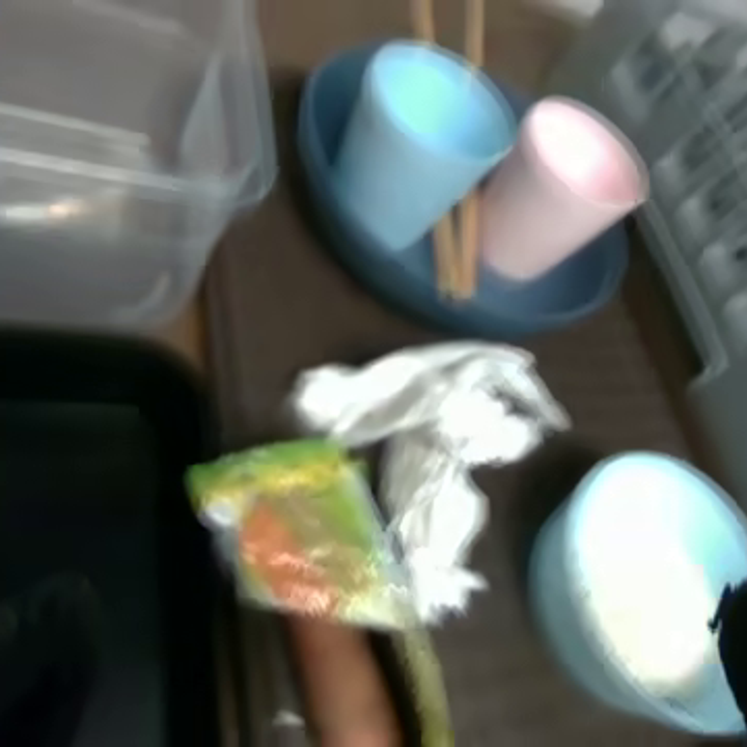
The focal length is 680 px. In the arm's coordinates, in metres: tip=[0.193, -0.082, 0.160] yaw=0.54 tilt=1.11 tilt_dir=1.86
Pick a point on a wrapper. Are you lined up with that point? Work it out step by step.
Wrapper: pixel (297, 528)
Where the gripper would land if lowered vertically: (173, 730)
Gap right in the image ~ 0.019 m
Gap up in the image ~ 0.057 m
Image right, in the arm's axes = (cos(yaw), sin(yaw)) = (cos(0.54), sin(0.54)) = (0.858, 0.514)
Image up, in the arm's axes = (-sin(yaw), cos(yaw)) = (-0.514, 0.858)
Move = gap right * image right + gap up * image up = 0.019 * (0.858, 0.514) + 0.057 * (-0.514, 0.858) = (-0.013, 0.059) m
Target = tip + move = (0.193, -0.082) + (-0.013, 0.059) = (0.180, -0.023) m
Length of the move = sqrt((-0.013)**2 + 0.059**2) = 0.060 m
Lined up (within 0.02 m)? 0.060 >= 0.02, so no
